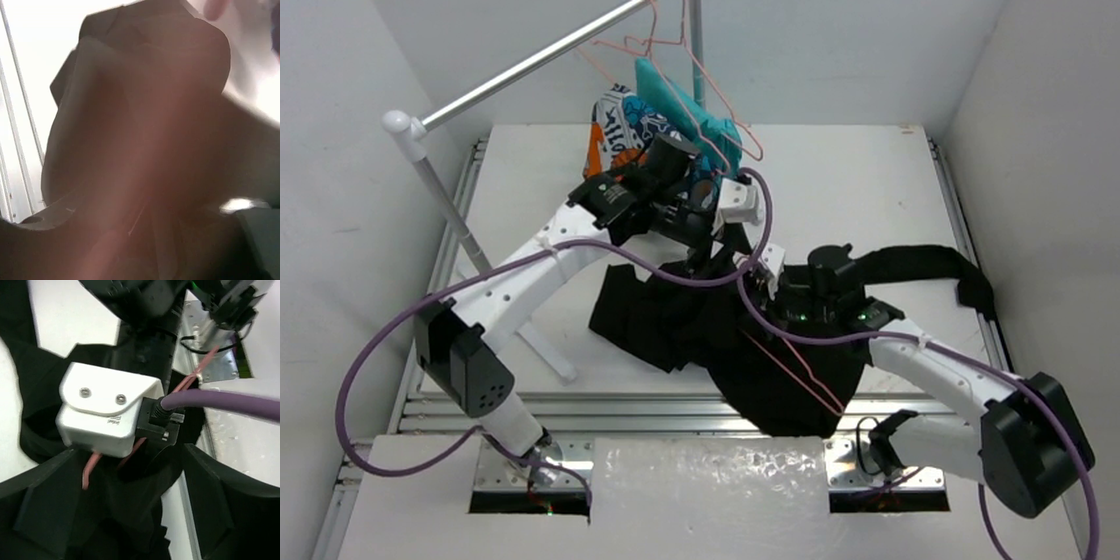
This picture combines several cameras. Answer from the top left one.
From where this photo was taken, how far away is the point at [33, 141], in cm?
The depth is 32.2 cm.
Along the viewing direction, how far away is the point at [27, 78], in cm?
It's roughly 34.0 cm from the lens.
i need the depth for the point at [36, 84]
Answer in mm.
About 335 mm.
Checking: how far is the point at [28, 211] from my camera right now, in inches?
It's 11.7 in away.
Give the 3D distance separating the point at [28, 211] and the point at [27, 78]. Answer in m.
Around 0.195 m.
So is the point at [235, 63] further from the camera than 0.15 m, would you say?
Yes
